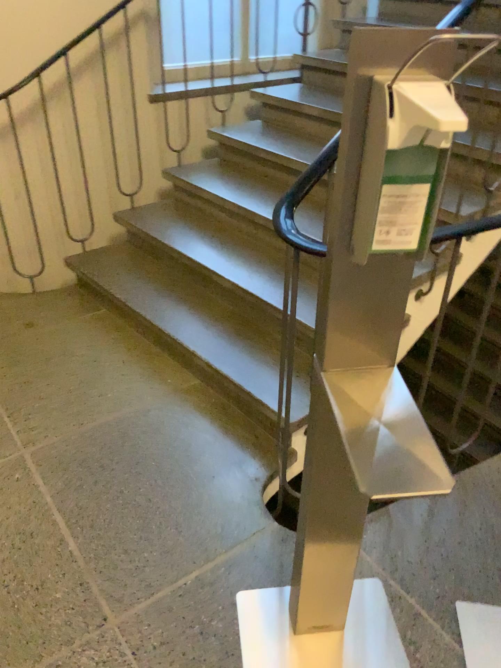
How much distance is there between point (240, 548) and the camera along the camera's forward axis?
1.60m

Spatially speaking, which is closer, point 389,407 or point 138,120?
point 389,407

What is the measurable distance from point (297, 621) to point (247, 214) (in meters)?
1.80

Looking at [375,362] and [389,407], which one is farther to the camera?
[375,362]

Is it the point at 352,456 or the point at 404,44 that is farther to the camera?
the point at 352,456

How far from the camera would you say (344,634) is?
1.39 meters

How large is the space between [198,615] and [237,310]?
1283mm

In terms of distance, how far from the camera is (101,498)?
1731 mm

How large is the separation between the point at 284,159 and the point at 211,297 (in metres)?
0.82

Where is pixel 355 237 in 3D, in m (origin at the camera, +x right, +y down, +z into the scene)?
(0.15, -0.12, 0.76)

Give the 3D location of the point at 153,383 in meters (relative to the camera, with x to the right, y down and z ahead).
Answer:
(-0.38, 0.23, 2.21)

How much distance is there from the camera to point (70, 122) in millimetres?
2861

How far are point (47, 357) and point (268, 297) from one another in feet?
3.21

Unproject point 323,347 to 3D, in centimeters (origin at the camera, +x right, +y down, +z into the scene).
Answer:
(13, 4, 97)

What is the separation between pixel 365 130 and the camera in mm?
721

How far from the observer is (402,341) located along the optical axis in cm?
212

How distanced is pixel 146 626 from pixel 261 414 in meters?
0.85

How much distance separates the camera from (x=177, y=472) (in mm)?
1834

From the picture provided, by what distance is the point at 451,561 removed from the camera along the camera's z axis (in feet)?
5.12

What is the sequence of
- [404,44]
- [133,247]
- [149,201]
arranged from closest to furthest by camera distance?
[404,44], [133,247], [149,201]

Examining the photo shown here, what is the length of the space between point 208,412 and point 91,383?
503mm

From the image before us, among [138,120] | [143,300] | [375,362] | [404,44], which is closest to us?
[404,44]

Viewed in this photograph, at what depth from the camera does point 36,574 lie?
1.51m
